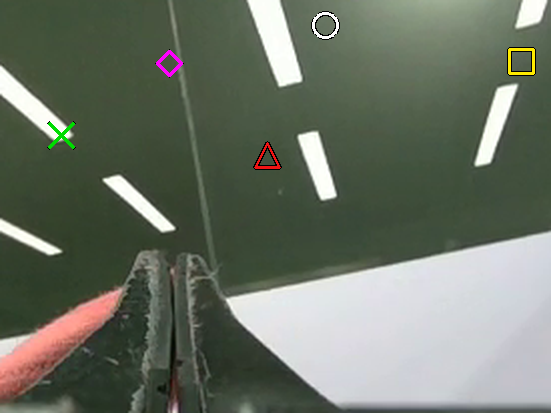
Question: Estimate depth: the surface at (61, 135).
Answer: 4.3 feet

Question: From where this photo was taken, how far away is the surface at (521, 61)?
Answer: 4.2 feet

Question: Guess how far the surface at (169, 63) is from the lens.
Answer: 4.3 feet

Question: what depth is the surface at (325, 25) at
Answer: 4.2 feet

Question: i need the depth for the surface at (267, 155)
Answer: 4.3 feet

